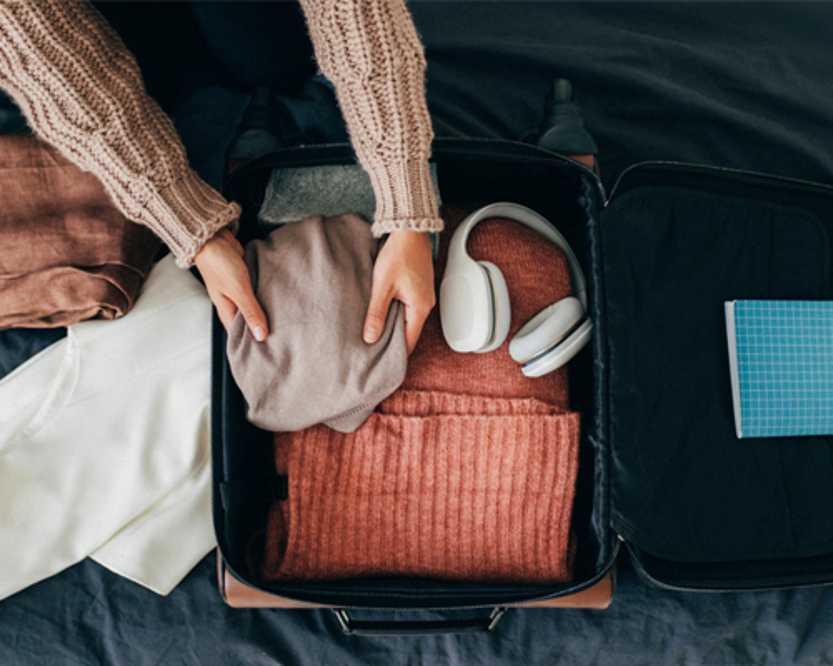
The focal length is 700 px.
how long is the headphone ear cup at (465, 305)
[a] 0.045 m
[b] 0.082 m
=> [b] 0.082 m
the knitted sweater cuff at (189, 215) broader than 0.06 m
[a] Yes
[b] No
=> [a] Yes
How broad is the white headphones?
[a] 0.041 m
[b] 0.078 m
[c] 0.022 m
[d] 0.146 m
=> [d] 0.146 m
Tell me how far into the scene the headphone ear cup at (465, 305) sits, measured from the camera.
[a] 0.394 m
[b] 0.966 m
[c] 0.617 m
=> [c] 0.617 m
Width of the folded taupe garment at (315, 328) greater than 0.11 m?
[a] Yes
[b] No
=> [a] Yes
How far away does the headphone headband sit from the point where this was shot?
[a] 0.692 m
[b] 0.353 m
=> [a] 0.692 m
